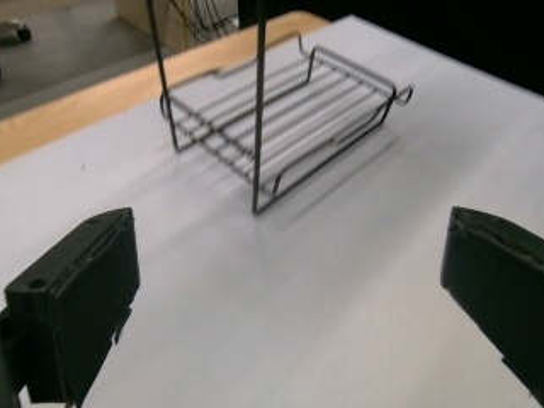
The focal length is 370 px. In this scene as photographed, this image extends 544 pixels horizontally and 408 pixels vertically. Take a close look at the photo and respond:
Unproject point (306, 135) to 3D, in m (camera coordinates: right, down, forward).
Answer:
(0.035, -0.071, 0.383)

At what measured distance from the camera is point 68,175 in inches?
12.46

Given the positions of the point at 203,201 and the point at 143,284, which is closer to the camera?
the point at 143,284

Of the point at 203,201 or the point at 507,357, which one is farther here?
the point at 203,201

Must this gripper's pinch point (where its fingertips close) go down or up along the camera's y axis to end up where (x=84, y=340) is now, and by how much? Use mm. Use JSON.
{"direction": "down", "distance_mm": 18}

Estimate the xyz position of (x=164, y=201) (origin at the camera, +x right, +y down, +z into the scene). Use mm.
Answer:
(-92, -2, 308)

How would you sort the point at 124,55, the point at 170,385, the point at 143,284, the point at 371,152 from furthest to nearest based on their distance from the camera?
the point at 124,55 → the point at 371,152 → the point at 143,284 → the point at 170,385

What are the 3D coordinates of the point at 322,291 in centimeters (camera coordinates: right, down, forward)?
(3.5, 6.3, 26.6)

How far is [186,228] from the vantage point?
0.958ft

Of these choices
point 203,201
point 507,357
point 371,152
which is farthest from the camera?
point 371,152

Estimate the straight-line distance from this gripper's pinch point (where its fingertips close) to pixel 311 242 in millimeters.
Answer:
184

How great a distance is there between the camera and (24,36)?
1636mm

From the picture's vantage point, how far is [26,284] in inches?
2.35

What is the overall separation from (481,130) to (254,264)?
0.305 meters

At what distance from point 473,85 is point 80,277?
1.728 feet

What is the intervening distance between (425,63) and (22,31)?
186.7cm

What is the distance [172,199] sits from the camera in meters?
0.310

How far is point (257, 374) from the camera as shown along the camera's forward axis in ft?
0.737

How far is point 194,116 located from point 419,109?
0.254 metres

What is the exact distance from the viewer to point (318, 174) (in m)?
0.347

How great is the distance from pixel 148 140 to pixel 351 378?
0.893 feet

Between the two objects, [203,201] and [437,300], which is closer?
[437,300]

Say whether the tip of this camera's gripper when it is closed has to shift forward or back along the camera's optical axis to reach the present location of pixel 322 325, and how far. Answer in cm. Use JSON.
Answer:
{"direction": "forward", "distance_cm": 13.6}

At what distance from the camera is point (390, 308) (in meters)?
0.263

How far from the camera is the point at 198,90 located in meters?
0.420

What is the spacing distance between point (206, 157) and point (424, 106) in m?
0.263

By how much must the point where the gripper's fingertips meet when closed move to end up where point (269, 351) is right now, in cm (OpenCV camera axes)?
(-0.5, 8.6, 12.1)
